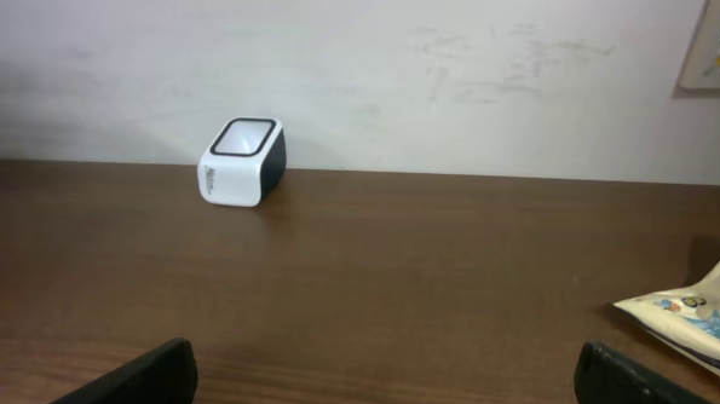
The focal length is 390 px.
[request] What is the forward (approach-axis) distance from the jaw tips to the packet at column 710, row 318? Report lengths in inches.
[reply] 6.7 inches
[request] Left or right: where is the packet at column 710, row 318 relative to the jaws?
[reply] Right
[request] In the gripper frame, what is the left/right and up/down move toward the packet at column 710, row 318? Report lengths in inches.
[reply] 9.9 inches right, 5.0 inches down
